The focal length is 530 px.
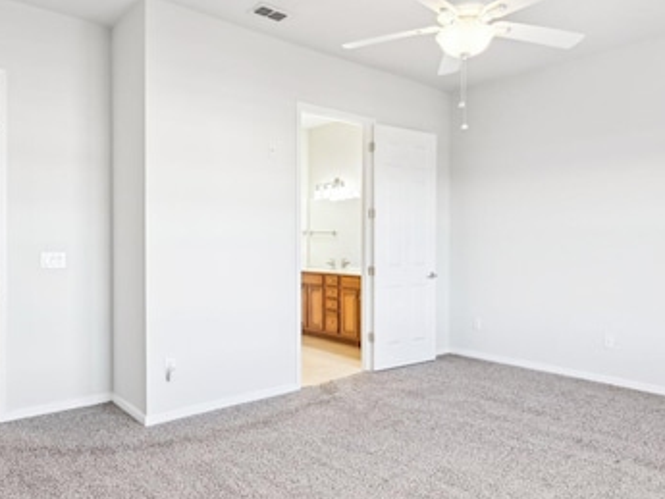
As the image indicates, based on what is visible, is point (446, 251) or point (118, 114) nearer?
point (118, 114)

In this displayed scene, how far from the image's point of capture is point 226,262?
4.04 meters

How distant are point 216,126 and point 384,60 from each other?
1.81 metres

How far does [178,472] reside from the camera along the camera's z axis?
285 cm

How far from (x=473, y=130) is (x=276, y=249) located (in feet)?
8.99

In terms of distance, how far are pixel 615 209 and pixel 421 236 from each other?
1808mm

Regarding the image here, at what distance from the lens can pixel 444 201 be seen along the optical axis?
5880 millimetres

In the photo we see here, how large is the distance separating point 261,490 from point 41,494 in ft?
3.52

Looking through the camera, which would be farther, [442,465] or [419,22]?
[419,22]

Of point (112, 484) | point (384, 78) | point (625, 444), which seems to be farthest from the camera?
point (384, 78)

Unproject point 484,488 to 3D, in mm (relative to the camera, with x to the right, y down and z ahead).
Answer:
(774, 1218, 2696)

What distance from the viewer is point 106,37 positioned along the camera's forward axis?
4.08 m

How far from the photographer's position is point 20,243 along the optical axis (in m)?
3.71

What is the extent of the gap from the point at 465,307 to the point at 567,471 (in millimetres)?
2962

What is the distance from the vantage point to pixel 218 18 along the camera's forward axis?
3.96 meters

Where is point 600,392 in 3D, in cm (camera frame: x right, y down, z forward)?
(223, 119, 442)

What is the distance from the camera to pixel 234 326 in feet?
13.4

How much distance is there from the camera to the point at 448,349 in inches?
233

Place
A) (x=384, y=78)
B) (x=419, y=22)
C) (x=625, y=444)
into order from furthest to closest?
(x=384, y=78) → (x=419, y=22) → (x=625, y=444)

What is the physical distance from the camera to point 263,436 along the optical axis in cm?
341

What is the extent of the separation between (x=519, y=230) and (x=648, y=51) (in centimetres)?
187

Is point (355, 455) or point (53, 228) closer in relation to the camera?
point (355, 455)

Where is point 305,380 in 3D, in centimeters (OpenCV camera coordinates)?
(-24, 119, 480)
